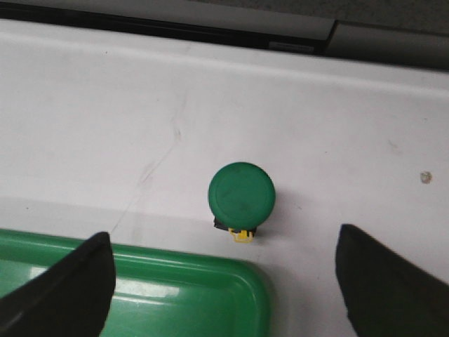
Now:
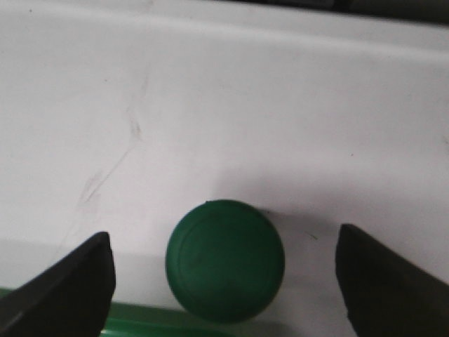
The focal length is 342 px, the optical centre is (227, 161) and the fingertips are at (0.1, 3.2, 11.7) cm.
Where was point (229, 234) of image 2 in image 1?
[244, 179]
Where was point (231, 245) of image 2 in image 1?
[245, 185]
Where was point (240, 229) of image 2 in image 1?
[250, 177]
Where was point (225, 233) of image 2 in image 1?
[241, 179]
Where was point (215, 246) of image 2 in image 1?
[236, 186]
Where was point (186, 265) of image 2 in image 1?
[220, 196]
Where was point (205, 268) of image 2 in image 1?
[231, 197]
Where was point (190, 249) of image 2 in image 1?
[222, 188]
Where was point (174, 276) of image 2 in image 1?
[214, 203]
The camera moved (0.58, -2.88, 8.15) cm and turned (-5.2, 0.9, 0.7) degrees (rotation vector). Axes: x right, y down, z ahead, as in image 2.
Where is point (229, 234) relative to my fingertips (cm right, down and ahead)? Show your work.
Match in image 1: (244, 179)
Lens distortion: small
Without the rotation = (244, 179) rotated by (5.2, -0.9, -0.7) degrees = (239, 148)
Disparity in y = 148 - 234 = -86 px
Pixels from centre = 148 - 161 = -13 px
Depth = (focal length * move down - pixels from centre * move ahead) / disparity = (342 * (-2.88) - (-13) * 8.15) / (-86) = (-984.96 - (-105.95)) / (-86) = -879.01 / (-86) = 10.2 cm
Right of the camera = (x - centre x) * depth / focal length = (229 - 227) * 10.2 / 342 = 0.1 cm
Down from the camera = (y - centre y) * depth / focal length = (234 - 161) * 10.2 / 342 = 2.2 cm
Offset = (right, down, depth) - fingertips = (0.1, 2.2, 10.2) - (0.1, 3.2, 11.7) = (0.0, -1.0, -1.5) cm
Would closing now pinch that exact spot? maybe
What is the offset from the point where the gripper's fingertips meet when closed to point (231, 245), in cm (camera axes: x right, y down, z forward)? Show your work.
Match in image 1: (245, 185)
Lens distortion: small
Without the rotation = (245, 185) rotated by (5.2, -0.9, -0.7) degrees = (240, 154)
Disparity in y = 154 - 245 = -91 px
Pixels from centre = 154 - 161 = -7 px
Depth = (focal length * move down - pixels from centre * move ahead) / disparity = (342 * (-2.88) - (-7) * 8.15) / (-91) = (-984.96 - (-57.05)) / (-91) = -927.91 / (-91) = 10.2 cm
Right of the camera = (x - centre x) * depth / focal length = (231 - 227) * 10.2 / 342 = 0.1 cm
Down from the camera = (y - centre y) * depth / focal length = (245 - 161) * 10.2 / 342 = 2.5 cm
Offset = (right, down, depth) - fingertips = (0.1, 2.5, 10.2) - (0.1, 3.2, 11.7) = (0.0, -0.7, -1.5) cm
Would closing now pinch that exact spot? maybe
